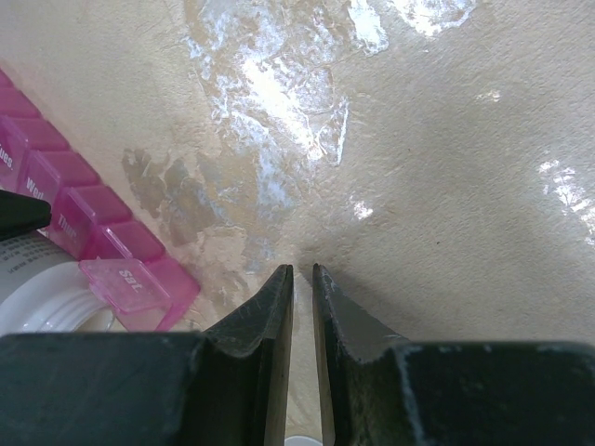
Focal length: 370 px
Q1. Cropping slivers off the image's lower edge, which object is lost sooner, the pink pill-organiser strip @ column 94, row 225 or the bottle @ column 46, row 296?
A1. The bottle

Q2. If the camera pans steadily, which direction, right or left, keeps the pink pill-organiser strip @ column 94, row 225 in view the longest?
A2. Left

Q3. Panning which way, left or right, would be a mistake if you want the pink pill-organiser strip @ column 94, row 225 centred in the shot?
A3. Right

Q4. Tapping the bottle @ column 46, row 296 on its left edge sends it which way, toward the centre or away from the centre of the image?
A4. Toward the centre

